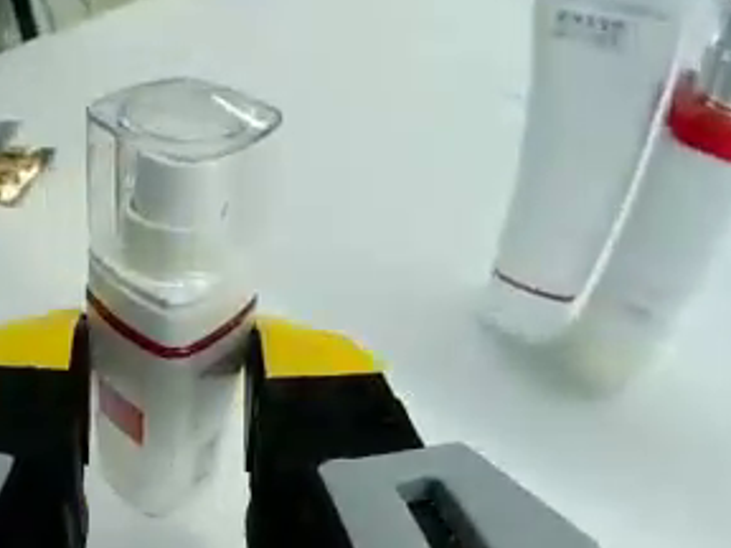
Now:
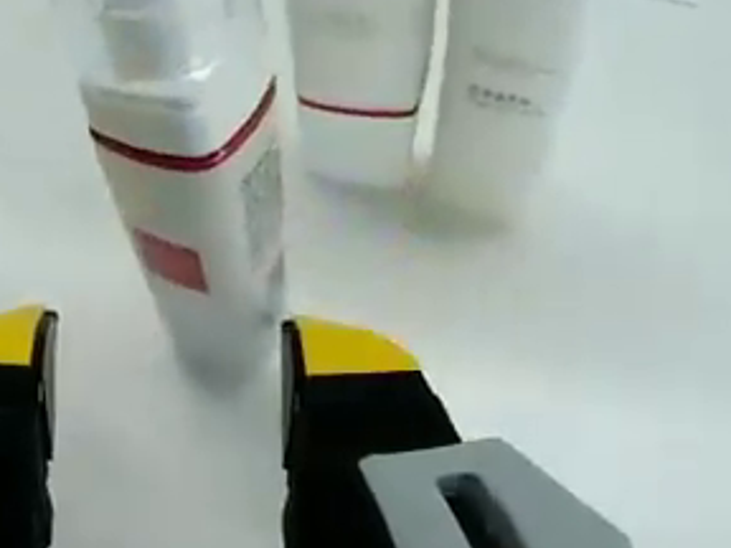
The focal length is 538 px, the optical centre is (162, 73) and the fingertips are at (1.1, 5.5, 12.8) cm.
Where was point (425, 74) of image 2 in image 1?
[587, 276]
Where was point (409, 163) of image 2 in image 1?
[558, 330]
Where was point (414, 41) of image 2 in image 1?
[587, 254]
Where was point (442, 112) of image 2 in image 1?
[591, 304]
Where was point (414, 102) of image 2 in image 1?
[574, 293]
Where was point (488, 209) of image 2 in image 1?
[608, 376]
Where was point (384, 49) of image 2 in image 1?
[566, 255]
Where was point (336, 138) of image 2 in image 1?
[512, 304]
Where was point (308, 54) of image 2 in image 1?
[514, 246]
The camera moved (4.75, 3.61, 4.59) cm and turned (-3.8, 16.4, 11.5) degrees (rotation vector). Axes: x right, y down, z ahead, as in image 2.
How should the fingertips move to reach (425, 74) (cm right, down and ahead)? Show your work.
Match in image 1: (587, 276)
Lens distortion: too large to triangulate
Depth by eye ≈ 14.5 cm
Right of the camera ≈ 7.7 cm
Down from the camera ≈ 0.0 cm
From the fingertips = (right, down, depth) − fingertips = (7.7, 0.0, 14.5) − (1.1, 5.5, 12.8) = (6.6, -5.5, 1.7) cm
Would the fingertips close on that exact spot? no
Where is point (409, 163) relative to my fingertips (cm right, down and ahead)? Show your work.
Match in image 1: (558, 330)
Lens distortion: too large to triangulate
Depth by eye ≈ 16.3 cm
Right of the camera ≈ 8.2 cm
Down from the camera ≈ 3.0 cm
From the fingertips = (right, down, depth) − fingertips = (8.2, 3.0, 16.3) − (1.1, 5.5, 12.8) = (7.1, -2.5, 3.5) cm
Would the fingertips close on that exact spot? no
